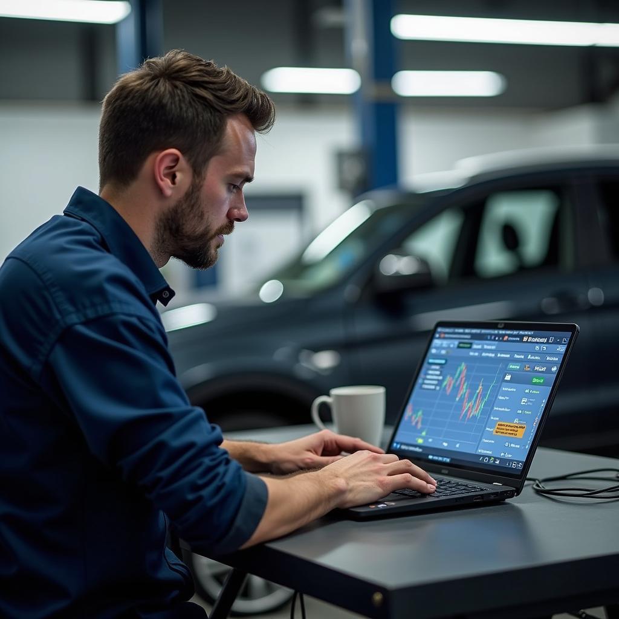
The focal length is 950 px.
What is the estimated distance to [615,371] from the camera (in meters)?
3.98

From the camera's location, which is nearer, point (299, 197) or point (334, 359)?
point (334, 359)

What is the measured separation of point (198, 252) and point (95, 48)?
8665 millimetres

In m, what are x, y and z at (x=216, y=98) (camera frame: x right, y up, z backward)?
(-0.16, 0.35, -1.58)

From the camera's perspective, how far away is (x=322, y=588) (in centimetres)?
127

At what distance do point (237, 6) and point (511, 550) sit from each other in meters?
8.15

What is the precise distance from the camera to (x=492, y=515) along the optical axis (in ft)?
4.94

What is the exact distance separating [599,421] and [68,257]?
3026 millimetres

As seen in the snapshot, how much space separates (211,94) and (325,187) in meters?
12.0

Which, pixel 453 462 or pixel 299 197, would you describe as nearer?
pixel 453 462

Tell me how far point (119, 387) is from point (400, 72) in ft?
34.0

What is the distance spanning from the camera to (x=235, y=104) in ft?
5.24

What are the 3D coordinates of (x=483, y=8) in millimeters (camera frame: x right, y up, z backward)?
(1624, 2801, -8836)

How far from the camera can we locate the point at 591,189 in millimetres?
4242

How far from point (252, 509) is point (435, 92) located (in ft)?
37.2

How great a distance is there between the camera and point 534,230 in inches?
166

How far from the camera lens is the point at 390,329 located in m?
3.83

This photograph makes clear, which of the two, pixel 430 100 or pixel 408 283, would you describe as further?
pixel 430 100

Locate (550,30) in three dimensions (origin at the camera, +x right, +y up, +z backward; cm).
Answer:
(243, 281, -955)

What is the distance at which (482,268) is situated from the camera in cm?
424

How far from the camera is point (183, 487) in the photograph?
1.28m

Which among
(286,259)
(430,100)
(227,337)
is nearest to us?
(227,337)

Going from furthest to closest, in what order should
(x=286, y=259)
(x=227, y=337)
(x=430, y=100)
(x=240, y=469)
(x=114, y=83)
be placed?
(x=430, y=100)
(x=286, y=259)
(x=227, y=337)
(x=114, y=83)
(x=240, y=469)
